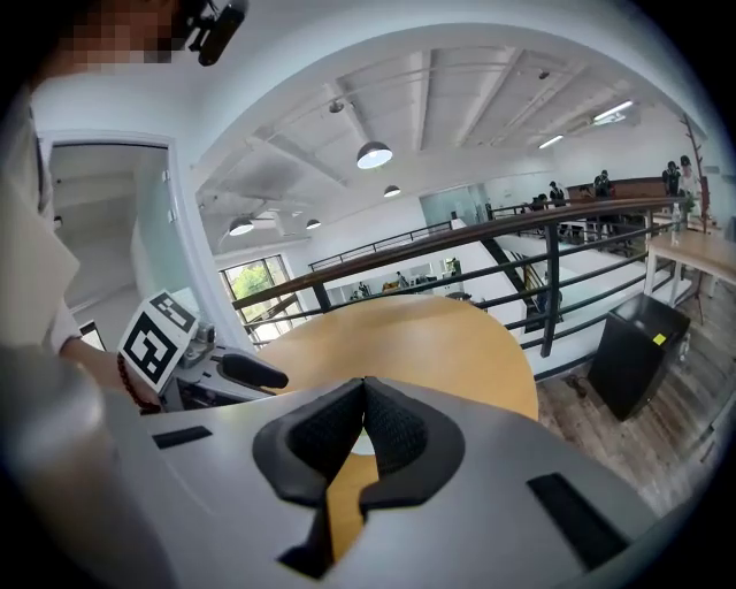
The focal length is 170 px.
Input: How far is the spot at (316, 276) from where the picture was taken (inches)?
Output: Roughly 39.5 inches.
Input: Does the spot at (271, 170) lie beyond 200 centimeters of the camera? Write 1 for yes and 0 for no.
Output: 1
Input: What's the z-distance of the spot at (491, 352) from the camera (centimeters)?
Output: Roughly 33.6 centimeters.
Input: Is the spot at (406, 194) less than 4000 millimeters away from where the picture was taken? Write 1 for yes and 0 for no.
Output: 0
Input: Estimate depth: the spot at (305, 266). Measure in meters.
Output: Roughly 6.914 meters.
